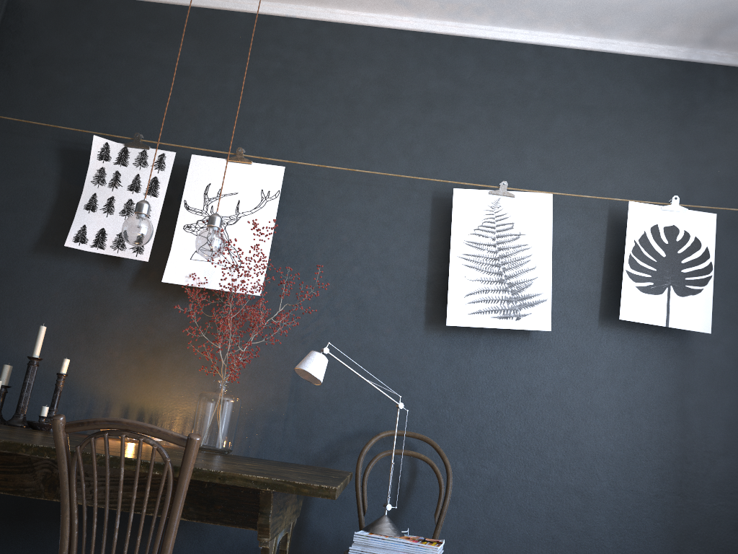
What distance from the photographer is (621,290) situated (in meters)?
2.98

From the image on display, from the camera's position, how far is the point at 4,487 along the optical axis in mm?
1829

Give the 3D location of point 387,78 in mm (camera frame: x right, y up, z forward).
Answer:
(94, 1066, 3263)

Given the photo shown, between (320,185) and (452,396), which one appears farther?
(320,185)

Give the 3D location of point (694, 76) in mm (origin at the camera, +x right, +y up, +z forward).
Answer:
(1653, 1068, 3247)

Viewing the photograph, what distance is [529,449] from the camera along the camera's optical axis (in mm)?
2807

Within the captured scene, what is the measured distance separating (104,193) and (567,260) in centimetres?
221

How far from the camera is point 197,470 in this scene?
1.59 metres

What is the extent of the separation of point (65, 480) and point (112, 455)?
22 centimetres

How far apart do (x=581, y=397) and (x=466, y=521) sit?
745 mm

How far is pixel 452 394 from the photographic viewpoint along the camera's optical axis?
287 centimetres

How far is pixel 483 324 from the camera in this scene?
2850mm

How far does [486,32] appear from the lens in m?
3.30

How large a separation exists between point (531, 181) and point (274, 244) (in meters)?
1.28

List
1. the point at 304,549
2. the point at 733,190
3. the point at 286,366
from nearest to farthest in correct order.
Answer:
the point at 304,549 → the point at 286,366 → the point at 733,190

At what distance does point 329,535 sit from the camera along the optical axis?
2730 millimetres

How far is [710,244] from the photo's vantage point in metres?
2.92

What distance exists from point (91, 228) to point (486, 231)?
6.04 feet

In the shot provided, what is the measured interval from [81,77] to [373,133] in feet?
5.04

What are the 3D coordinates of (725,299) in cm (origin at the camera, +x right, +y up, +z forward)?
(165, -5, 296)

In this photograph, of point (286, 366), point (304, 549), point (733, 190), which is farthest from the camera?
point (733, 190)

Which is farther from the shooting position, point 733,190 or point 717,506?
point 733,190

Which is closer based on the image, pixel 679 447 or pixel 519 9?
pixel 679 447
